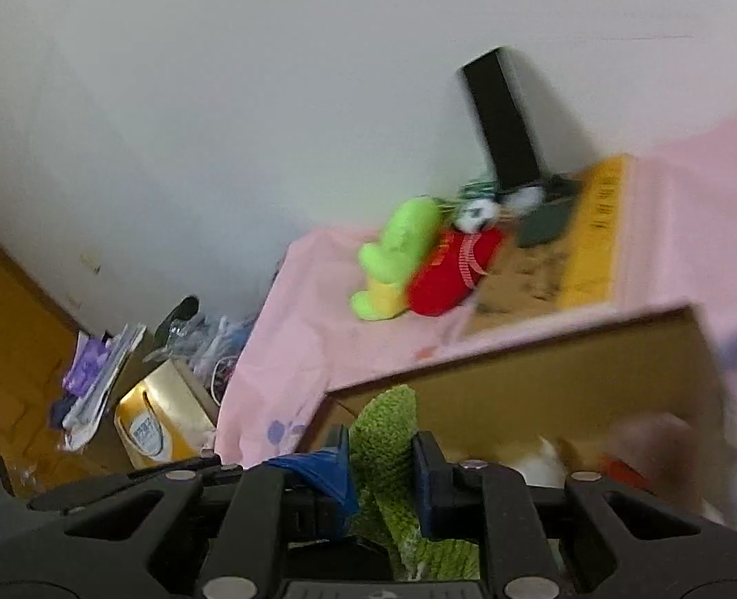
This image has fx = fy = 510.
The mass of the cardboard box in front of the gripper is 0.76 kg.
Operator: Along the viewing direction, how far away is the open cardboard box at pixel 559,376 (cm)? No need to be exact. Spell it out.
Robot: Thirty-one centimetres
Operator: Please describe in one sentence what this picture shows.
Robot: A black two-jawed gripper holds a fuzzy green item over an open cardboard box, with soft toys and other objects lying on a pink cloth beyond it.
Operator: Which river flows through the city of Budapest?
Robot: The Danube
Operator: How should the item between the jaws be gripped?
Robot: Gently, as it appears soft.
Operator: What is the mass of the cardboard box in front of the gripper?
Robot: 0.76 kg
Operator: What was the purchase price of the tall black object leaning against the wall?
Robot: The price cannot be determined from the photograph.
